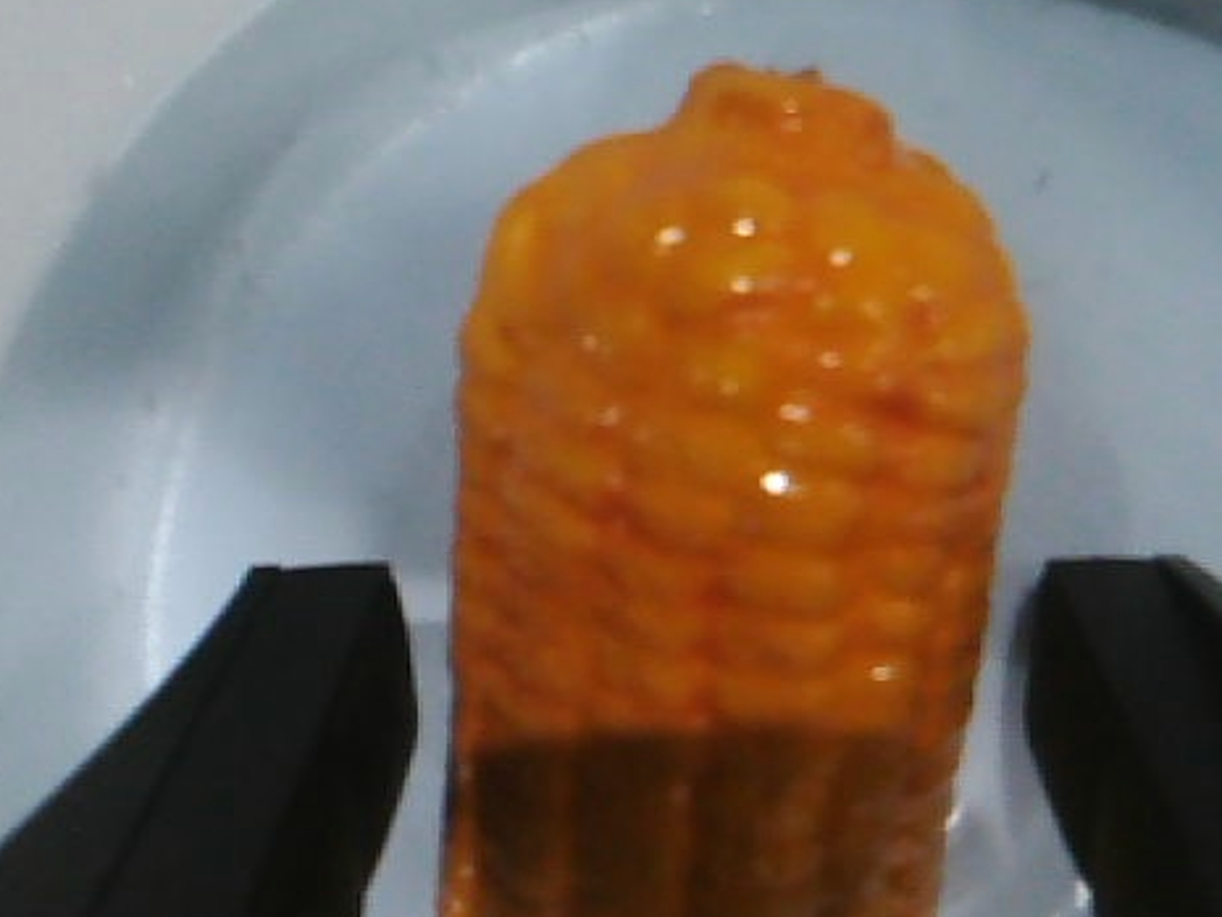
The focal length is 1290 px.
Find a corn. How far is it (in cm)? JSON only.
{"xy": [745, 329], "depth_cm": 9.2}
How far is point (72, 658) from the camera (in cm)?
15.4
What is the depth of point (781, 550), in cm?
9.4
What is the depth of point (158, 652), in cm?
15.3
